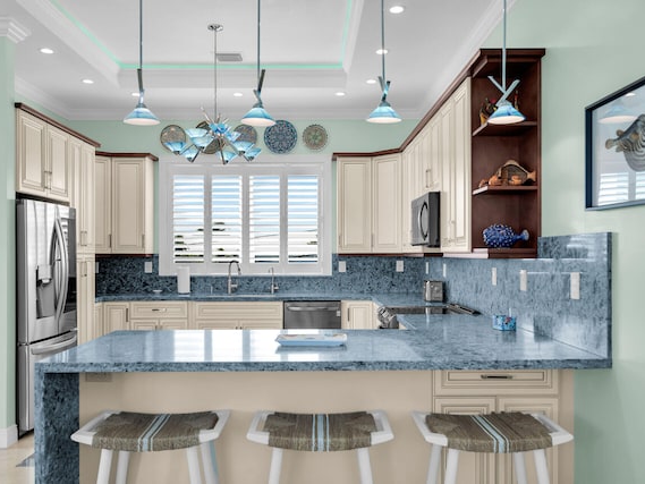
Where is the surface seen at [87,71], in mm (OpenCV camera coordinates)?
(-1974, -1430, 4414)

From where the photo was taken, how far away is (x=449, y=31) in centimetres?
365

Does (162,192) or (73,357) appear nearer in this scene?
(73,357)

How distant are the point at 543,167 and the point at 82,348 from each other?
2400 millimetres

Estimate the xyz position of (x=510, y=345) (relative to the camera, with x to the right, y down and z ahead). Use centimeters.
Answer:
(87, 48, 245)

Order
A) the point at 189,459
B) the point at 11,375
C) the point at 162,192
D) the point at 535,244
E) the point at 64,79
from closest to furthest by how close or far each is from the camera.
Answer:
the point at 189,459
the point at 535,244
the point at 11,375
the point at 64,79
the point at 162,192

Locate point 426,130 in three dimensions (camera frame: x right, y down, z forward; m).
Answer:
(0.78, -0.83, 3.98)

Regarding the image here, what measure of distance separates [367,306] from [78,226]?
2725mm

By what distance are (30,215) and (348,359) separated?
9.09ft

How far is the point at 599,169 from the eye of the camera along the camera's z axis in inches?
85.5

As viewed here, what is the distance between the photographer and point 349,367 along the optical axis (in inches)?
80.8

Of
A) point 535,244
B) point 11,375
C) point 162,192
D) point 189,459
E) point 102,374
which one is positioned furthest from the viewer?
point 162,192

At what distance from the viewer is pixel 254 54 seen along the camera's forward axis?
178 inches

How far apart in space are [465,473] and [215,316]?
10.7 ft

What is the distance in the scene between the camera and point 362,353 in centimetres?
224

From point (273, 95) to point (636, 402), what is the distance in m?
3.99

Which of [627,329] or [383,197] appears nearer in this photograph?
[627,329]

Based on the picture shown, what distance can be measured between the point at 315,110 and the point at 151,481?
161 inches

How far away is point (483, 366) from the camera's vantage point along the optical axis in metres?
2.10

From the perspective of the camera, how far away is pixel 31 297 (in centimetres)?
369

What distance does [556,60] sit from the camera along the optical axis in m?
2.60

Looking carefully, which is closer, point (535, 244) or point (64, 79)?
point (535, 244)

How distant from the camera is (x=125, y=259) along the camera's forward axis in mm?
5689
